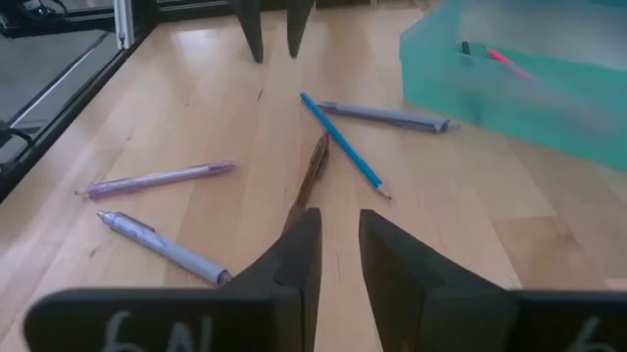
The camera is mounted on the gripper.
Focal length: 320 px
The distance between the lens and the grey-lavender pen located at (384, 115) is 31.7 centimetres.
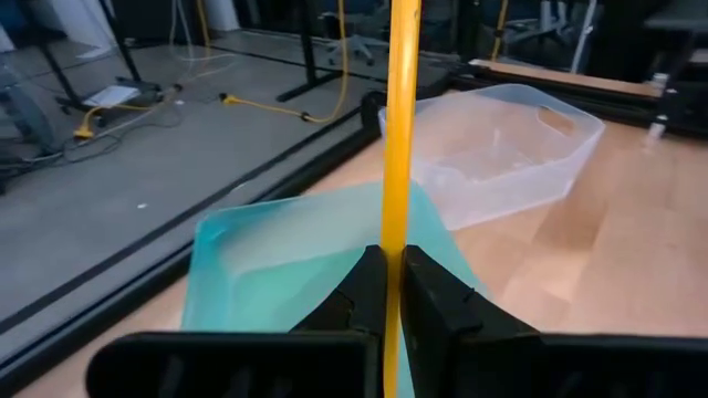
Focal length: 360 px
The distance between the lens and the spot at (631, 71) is 77.8 centimetres.
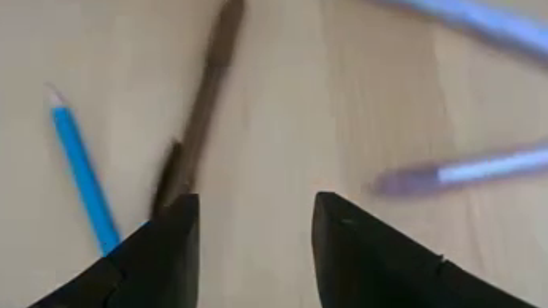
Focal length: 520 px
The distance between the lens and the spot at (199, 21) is 23.1 centimetres.
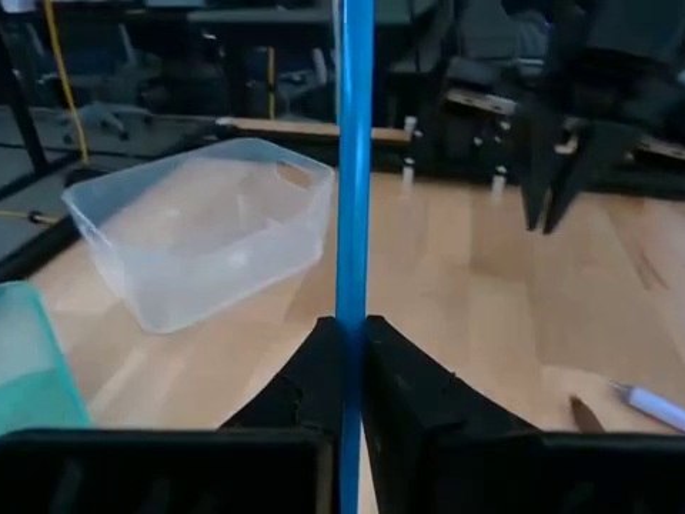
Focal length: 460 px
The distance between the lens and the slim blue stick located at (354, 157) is 9.8 centimetres.
